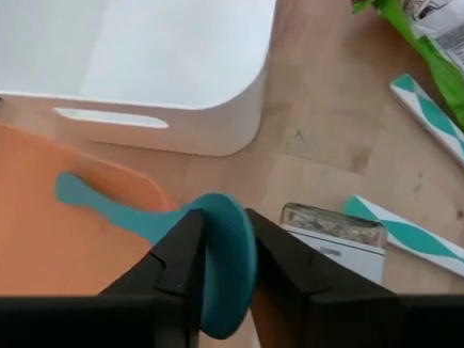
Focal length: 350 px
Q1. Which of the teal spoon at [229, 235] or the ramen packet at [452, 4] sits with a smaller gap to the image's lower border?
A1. the teal spoon

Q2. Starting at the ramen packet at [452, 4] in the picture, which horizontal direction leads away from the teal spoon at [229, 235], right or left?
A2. right

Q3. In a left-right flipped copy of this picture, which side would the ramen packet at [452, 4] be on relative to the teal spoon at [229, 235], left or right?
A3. left

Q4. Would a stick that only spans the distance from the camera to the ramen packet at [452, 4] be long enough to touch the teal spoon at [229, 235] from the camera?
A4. yes

